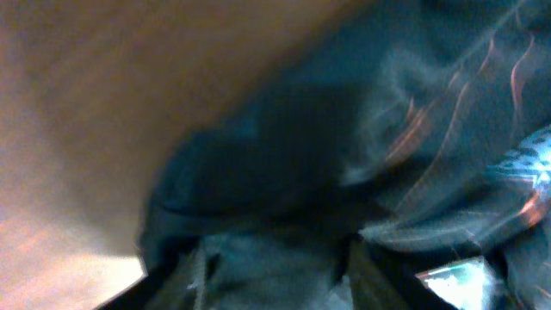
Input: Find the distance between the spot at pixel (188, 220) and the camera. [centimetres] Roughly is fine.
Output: around 9 cm
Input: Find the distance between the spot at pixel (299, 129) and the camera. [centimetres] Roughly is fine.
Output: around 9 cm
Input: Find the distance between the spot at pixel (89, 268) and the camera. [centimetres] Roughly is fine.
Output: around 9 cm
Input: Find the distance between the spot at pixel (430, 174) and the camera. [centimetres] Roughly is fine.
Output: around 11 cm
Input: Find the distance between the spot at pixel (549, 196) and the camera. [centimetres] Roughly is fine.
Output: around 12 cm
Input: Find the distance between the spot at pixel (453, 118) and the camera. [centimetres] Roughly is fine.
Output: around 10 cm
